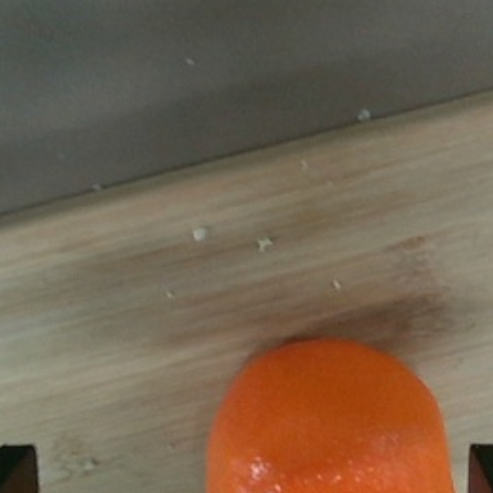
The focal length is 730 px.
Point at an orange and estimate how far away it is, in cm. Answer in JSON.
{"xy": [330, 486], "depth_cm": 18.3}
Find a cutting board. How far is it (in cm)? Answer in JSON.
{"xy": [83, 328], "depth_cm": 22.1}
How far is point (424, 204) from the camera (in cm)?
21.7
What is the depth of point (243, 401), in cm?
20.3
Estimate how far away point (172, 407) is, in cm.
23.4
